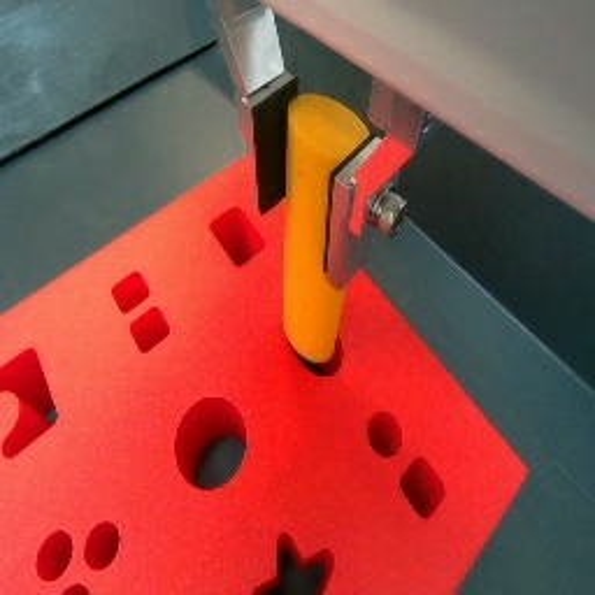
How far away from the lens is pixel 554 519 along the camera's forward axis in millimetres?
216

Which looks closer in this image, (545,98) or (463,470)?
(545,98)

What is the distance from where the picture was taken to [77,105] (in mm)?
352

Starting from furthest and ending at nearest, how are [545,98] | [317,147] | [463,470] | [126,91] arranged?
1. [126,91]
2. [463,470]
3. [317,147]
4. [545,98]

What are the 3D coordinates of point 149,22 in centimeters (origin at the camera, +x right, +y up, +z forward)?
(-14.9, 21.9, 38.1)

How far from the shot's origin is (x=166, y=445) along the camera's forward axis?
0.18 metres

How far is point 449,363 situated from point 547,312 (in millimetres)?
75

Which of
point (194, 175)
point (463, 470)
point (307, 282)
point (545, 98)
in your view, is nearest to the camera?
point (545, 98)

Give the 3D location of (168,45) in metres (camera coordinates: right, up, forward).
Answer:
(-0.133, 0.206, 0.391)

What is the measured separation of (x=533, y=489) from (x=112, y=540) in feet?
0.79

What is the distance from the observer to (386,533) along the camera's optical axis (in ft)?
0.54

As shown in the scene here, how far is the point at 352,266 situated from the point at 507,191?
178mm

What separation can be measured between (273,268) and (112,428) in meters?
0.11

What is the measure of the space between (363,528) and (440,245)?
0.20 meters

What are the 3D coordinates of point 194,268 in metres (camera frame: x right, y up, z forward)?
(-0.060, 0.013, 0.224)

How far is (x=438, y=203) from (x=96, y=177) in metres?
0.30

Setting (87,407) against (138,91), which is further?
(138,91)

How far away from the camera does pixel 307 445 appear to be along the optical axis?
181mm

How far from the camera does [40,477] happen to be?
17.1cm

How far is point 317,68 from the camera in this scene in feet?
1.12

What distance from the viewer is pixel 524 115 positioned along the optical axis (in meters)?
0.06

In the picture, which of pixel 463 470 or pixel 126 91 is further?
pixel 126 91

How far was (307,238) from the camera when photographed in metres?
0.14
